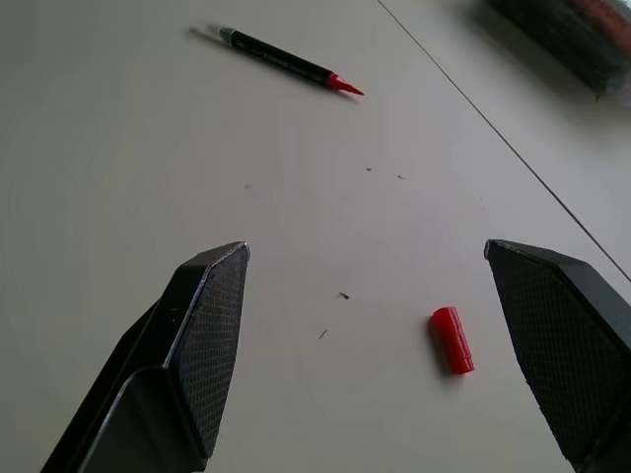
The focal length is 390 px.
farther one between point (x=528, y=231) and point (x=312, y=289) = point (x=528, y=231)
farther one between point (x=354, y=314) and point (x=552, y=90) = point (x=552, y=90)
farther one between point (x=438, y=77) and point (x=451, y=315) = point (x=438, y=77)
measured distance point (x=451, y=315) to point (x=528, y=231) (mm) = 96
